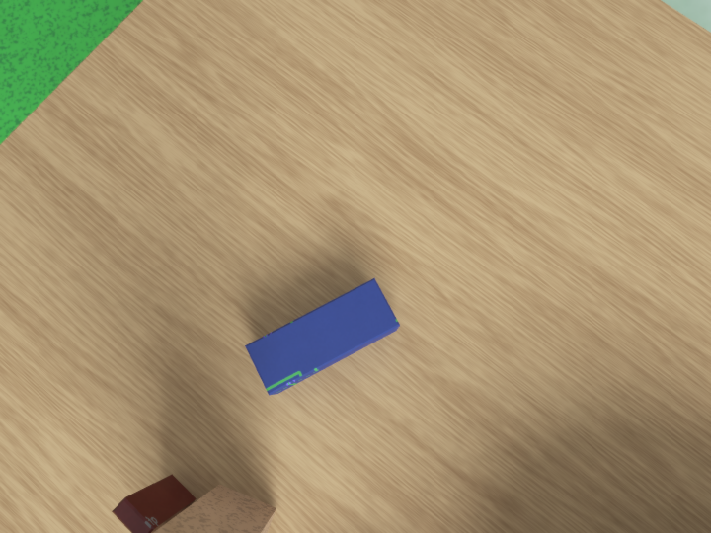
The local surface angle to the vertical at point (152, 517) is 0°.
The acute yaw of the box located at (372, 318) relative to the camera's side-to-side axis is 28°.
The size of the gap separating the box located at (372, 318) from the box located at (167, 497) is 2.4 inches.
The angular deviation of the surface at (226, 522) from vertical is 0°.
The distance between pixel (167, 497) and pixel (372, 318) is 4.7 inches.
